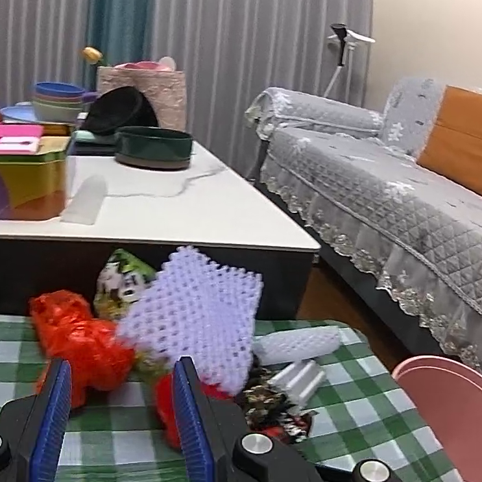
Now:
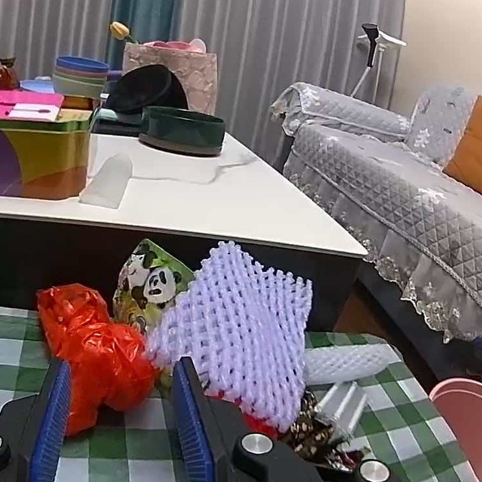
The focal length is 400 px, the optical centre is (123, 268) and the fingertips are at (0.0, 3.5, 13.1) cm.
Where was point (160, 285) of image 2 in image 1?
[132, 287]
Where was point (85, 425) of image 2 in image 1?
[75, 405]
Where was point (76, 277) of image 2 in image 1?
[61, 284]
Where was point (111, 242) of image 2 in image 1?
[89, 254]
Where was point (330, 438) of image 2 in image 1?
[280, 403]
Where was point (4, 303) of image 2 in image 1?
[3, 311]
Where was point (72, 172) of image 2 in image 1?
[54, 196]
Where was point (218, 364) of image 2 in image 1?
[174, 343]
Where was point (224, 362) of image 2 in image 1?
[179, 342]
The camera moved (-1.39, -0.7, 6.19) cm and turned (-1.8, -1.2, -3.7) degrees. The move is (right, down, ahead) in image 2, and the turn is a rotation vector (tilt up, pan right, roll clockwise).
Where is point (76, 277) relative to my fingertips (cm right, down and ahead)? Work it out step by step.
In image 1: (61, 284)
Lens distortion: small
With the camera's turn undone = (61, 284) rotated by (1.8, 1.2, 3.7) degrees = (69, 268)
Disparity in y = 268 - 277 = -9 px, too small to triangulate
Estimated depth: about 36.1 cm
Right of the camera = (x - centre x) * depth / focal length = (76 - 123) * 36.1 / 400 = -4.2 cm
Down from the camera = (y - centre y) * depth / focal length = (277 - 268) * 36.1 / 400 = 0.8 cm
From the fingertips = (right, down, depth) - fingertips = (-4.2, 0.8, 36.1) - (0.0, 3.5, 13.1) = (-4.2, -2.7, 23.0) cm
Would closing now pinch that exact spot? no
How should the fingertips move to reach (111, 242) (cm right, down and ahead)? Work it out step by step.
In image 1: (89, 254)
Lens distortion: small
With the camera's turn undone = (89, 254) rotated by (1.8, 1.2, 3.7) degrees = (99, 240)
Disparity in x = 99 - 111 = -12 px
Pixels from centre = 99 - 123 = -24 px
Depth = (focal length * move right - pixels from centre * move ahead) / disparity = (400 * (-1.39) - (-24) * 6.19) / (-12) = (-556 - (-148.56)) / (-12) = -407.44 / (-12) = 34.0 cm
Right of the camera = (x - centre x) * depth / focal length = (111 - 123) * 34.0 / 400 = -1.0 cm
Down from the camera = (y - centre y) * depth / focal length = (242 - 268) * 34.0 / 400 = -2.2 cm
From the fingertips = (right, down, depth) - fingertips = (-1.0, -2.2, 34.0) - (0.0, 3.5, 13.1) = (-1.0, -5.7, 20.9) cm
Would closing now pinch that exact spot? no
